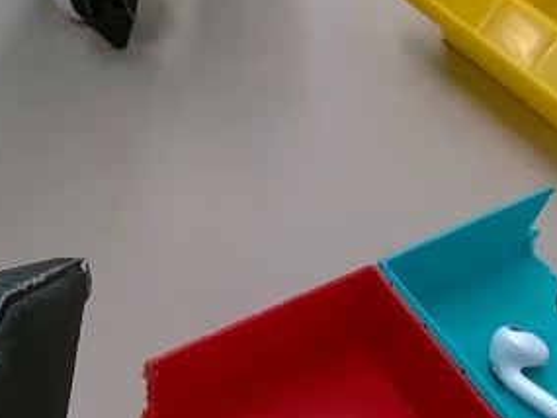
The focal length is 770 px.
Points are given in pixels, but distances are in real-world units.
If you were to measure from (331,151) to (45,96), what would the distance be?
115 millimetres

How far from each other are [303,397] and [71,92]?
0.531 ft

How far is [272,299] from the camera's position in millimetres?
247

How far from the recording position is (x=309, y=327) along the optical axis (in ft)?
0.723

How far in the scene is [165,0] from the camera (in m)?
0.361

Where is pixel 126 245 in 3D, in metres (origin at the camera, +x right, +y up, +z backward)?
(-0.051, -0.012, -0.257)

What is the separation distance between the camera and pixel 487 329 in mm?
243

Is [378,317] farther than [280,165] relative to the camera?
No

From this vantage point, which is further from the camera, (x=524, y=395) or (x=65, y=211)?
(x=65, y=211)

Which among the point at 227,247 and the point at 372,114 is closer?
the point at 227,247

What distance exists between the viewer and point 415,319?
0.208 meters

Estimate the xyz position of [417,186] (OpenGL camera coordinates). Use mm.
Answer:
(52, 8, -290)

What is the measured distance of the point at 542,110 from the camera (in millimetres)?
299

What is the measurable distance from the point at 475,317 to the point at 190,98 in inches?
5.64

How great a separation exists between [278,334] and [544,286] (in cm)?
9.9

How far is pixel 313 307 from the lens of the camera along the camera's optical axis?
0.215 meters

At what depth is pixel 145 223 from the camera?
26.5 cm
